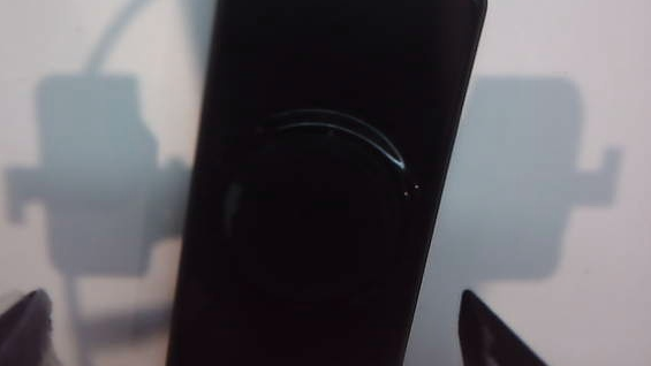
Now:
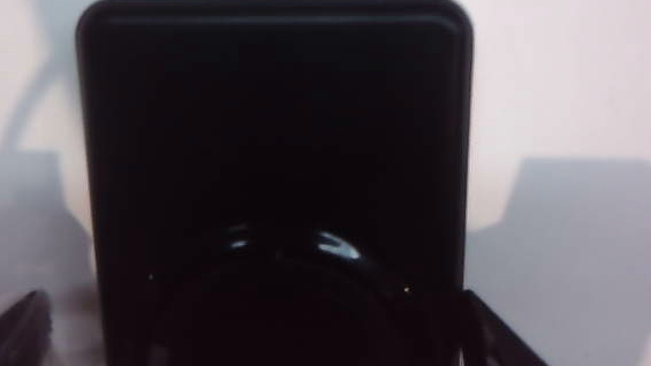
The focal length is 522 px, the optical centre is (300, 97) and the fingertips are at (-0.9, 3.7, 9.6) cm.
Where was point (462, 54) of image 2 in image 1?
[477, 20]
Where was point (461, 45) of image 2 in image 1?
[478, 13]
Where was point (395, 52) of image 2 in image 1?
[435, 10]
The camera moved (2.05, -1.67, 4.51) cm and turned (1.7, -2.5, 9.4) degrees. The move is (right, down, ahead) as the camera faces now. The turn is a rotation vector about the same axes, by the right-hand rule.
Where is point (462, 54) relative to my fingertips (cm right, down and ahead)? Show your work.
In image 1: (477, 20)
Lens distortion: small
With the camera's turn undone = (477, 20) rotated by (-1.7, 2.5, -9.4) degrees = (488, 5)
Parallax in y = 5 - 54 = -49 px
Pixels from centre = 5 - 97 = -92 px
Depth = (focal length * move down - pixels from centre * move ahead) / parallax = (522 * (-1.67) - (-92) * 4.51) / (-49) = (-871.74 - (-414.92)) / (-49) = -456.82 / (-49) = 9.3 cm
Right of the camera = (x - centre x) * depth / focal length = (462 - 300) * 9.3 / 522 = 2.9 cm
Down from the camera = (y - centre y) * depth / focal length = (54 - 97) * 9.3 / 522 = -0.8 cm
Offset = (right, down, depth) - fingertips = (2.9, -0.8, 9.3) - (-0.9, 3.7, 9.6) = (3.8, -4.5, -0.3) cm
Between the fingers? no
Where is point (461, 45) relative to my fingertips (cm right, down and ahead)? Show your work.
In image 1: (478, 13)
Lens distortion: small
With the camera's turn undone = (478, 13) rotated by (-1.7, 2.5, -9.4) degrees = (488, -2)
Parallax in y = -2 - 45 = -47 px
Pixels from centre = -2 - 97 = -99 px
Depth = (focal length * move down - pixels from centre * move ahead) / parallax = (522 * (-1.67) - (-99) * 4.51) / (-47) = (-871.74 - (-446.49)) / (-47) = -425.25 / (-47) = 9.0 cm
Right of the camera = (x - centre x) * depth / focal length = (461 - 300) * 9.0 / 522 = 2.8 cm
Down from the camera = (y - centre y) * depth / focal length = (45 - 97) * 9.0 / 522 = -0.9 cm
Offset = (right, down, depth) - fingertips = (2.8, -0.9, 9.0) - (-0.9, 3.7, 9.6) = (3.7, -4.6, -0.6) cm
Between the fingers? no
